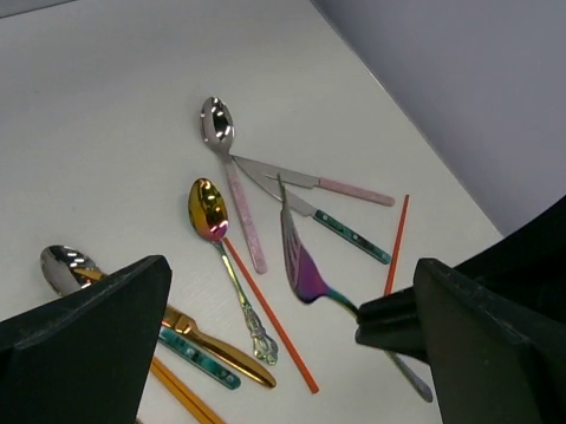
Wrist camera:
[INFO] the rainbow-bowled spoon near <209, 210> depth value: 475 millimeters.
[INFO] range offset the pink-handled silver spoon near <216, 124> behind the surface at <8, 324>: 434 millimeters.
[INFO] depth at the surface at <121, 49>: 540 millimeters.
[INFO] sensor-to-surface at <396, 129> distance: 690 millimeters.
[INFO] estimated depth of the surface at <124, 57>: 537 millimeters.
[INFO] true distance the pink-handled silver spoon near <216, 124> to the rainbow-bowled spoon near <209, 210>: 110 millimeters.
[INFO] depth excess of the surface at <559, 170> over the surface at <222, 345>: 195 millimeters.
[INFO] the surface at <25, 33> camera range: 496 millimeters.
